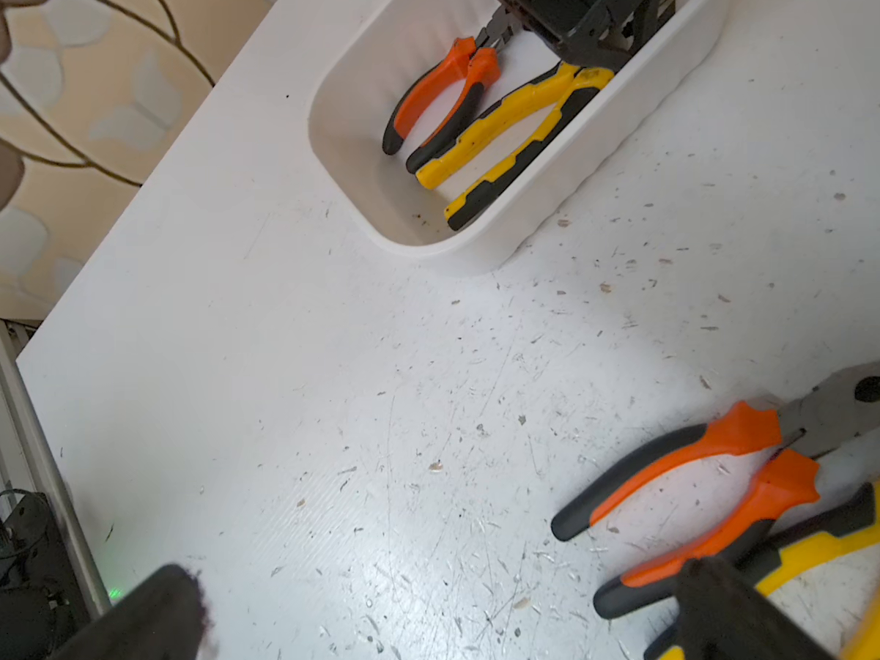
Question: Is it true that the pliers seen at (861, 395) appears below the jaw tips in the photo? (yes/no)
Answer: no

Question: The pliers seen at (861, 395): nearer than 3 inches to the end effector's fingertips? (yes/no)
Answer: no

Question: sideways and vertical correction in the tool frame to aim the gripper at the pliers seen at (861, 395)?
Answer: right 7.0 inches / down 1.2 inches

